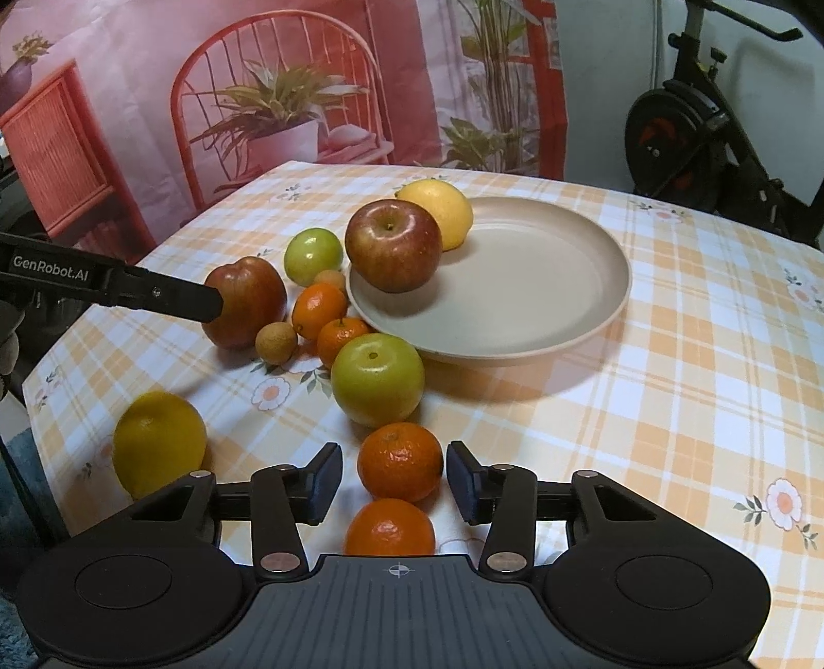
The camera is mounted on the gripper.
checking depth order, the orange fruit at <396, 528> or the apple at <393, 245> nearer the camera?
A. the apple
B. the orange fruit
B. the orange fruit
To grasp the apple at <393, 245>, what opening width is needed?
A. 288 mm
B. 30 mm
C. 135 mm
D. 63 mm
D. 63 mm
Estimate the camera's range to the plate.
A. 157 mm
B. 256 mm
B. 256 mm
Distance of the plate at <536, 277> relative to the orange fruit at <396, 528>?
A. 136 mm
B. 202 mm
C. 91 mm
B. 202 mm
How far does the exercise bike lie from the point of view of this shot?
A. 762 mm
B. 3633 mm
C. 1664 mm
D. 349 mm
A. 762 mm
